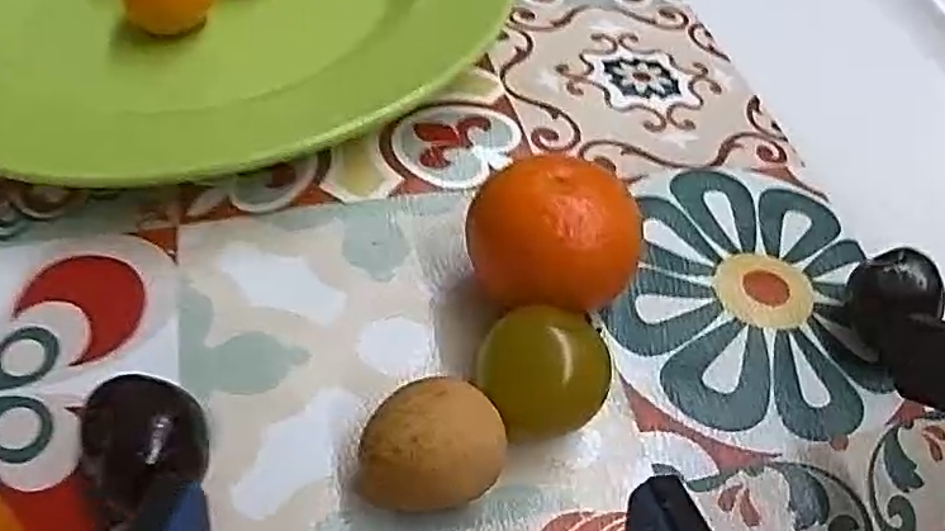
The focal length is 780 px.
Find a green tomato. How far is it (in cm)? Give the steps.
Pixel: (542, 361)
Opposite edges: (508, 313), (580, 426)
Apparent span = sqrt((580 - 508)**2 + (426 - 313)**2) = 134 px
Actual span ~ 2.7 cm
Depth = focal length * actual span / apparent span = 780 * 2.7 / 134 = 15.7 cm
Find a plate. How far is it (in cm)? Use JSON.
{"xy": [22, 69], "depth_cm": 22.5}
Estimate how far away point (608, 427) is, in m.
0.168
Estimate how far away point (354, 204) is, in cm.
20.4
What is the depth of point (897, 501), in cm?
15.7
